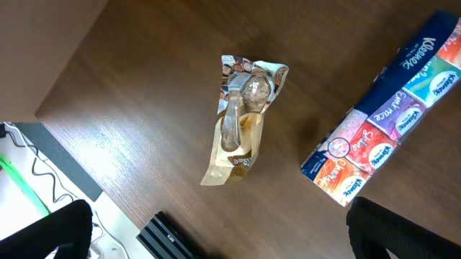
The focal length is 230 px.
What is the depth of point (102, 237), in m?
1.527
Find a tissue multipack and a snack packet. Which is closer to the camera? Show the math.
Tissue multipack: pixel (390, 114), depth ≈ 29.4 cm
Snack packet: pixel (241, 123), depth ≈ 35.0 cm
Comparison: 29.4 < 35.0
Closer: tissue multipack
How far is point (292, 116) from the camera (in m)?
0.379
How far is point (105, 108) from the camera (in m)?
0.464
